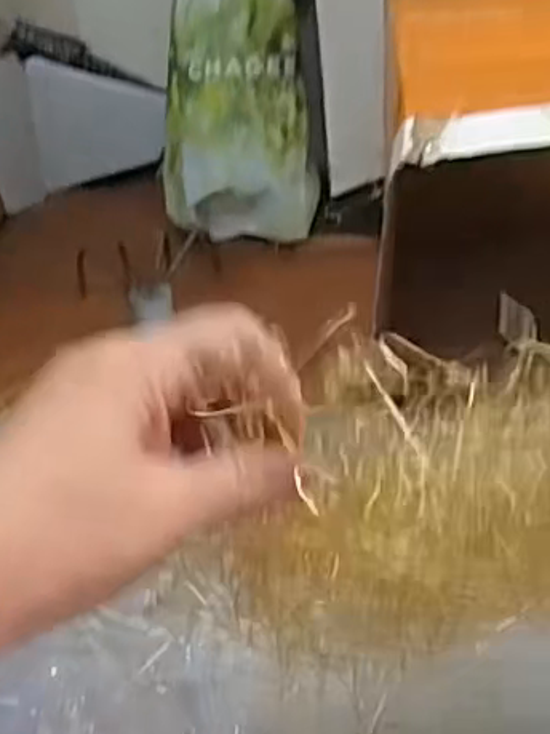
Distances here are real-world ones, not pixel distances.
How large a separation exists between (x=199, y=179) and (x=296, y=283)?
0.401ft

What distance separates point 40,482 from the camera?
0.743 feet

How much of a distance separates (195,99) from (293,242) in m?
0.146

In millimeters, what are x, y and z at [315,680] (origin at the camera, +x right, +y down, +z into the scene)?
(21, 158, 460)

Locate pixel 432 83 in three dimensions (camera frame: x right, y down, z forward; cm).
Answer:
(9.4, -16.9, 56.4)

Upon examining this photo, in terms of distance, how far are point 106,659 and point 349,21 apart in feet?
1.775

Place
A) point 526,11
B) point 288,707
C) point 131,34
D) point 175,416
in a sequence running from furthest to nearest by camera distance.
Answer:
point 131,34 → point 526,11 → point 288,707 → point 175,416

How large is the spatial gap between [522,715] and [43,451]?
0.308 meters

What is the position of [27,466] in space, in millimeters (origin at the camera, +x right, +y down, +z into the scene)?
(-61, 25, 227)

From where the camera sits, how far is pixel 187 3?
764 millimetres

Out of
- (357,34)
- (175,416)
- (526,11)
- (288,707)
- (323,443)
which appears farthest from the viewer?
(357,34)

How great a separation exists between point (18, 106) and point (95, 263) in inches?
8.41

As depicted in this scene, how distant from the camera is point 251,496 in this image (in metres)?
0.268

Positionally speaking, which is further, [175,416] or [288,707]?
[288,707]

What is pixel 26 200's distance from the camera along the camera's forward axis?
0.945 meters

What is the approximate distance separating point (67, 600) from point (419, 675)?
0.920 feet

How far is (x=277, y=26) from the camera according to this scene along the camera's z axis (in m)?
0.764

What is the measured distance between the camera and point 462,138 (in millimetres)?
510

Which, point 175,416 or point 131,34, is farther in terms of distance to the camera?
point 131,34

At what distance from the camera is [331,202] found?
2.803ft

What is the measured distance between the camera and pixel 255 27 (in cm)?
76.2

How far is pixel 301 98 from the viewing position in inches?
31.52

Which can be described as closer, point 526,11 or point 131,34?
point 526,11
